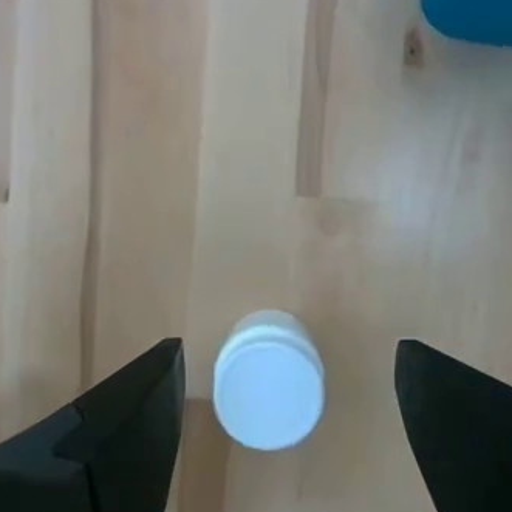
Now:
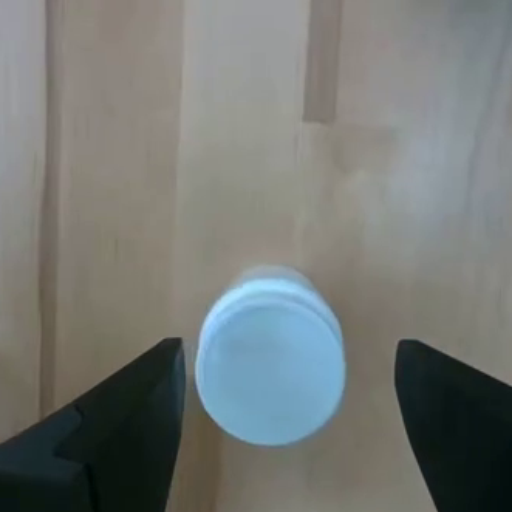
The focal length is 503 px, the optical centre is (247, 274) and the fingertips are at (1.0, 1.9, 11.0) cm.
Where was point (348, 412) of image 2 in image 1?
[331, 424]
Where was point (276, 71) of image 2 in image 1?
[274, 157]
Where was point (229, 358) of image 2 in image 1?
[238, 385]
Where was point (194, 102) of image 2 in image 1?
[209, 180]
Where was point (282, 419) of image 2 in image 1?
[276, 428]
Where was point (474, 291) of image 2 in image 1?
[431, 330]
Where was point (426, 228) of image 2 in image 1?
[393, 278]
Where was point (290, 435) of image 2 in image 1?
[283, 440]
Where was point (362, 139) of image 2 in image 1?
[343, 210]
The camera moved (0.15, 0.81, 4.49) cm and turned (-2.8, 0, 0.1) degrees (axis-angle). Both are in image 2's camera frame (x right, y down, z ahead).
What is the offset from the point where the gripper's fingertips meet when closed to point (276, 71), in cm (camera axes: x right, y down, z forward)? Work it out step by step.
Match in image 1: (274, 157)
Lens distortion: small
Corrected for the turn = (274, 157) rotated by (2.8, 0, -0.1) degrees = (274, 131)
Parallax in y = 131 − 71 = 60 px
Pixels from centre = 131 − 274 = -143 px
Depth = (focal length × move down − pixels from centre × move ahead) ÷ parallax = (503 × 0.81 − (-143) × 4.49) ÷ 60 = (407.43 − (-642.07)) ÷ 60 = 1049.5 ÷ 60 = 17.5 cm
Right of the camera = (x − centre x) × depth ÷ focal length = (276 − 247) × 17.5 ÷ 503 = 1.0 cm
Down from the camera = (y − centre y) × depth ÷ focal length = (71 − 274) × 17.5 ÷ 503 = -7.1 cm
Offset = (right, down, depth) − fingertips = (1.0, -7.1, 17.5) − (1.0, 1.9, 11.0) = (0.0, -9.0, 6.5) cm
Between the fingers? no
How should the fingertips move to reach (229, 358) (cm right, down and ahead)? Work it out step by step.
Match in image 1: (238, 385)
Lens distortion: small
Corrected for the turn = (238, 385) rotated by (2.8, 0, -0.1) degrees = (238, 359)
Parallax in x = 238 − 229 = 9 px, too small to triangulate
Depth ≈ 11.8 cm
Right of the camera = (x − centre x) × depth ÷ focal length = (229 − 247) × 11.8 ÷ 503 = -0.4 cm
Down from the camera = (y − centre y) × depth ÷ focal length = (358 − 274) × 11.8 ÷ 503 = 2.0 cm
Offset = (right, down, depth) − fingertips = (-0.4, 2.0, 11.8) − (1.0, 1.9, 11.0) = (-1.4, 0.1, 0.8) cm
Between the fingers? maybe
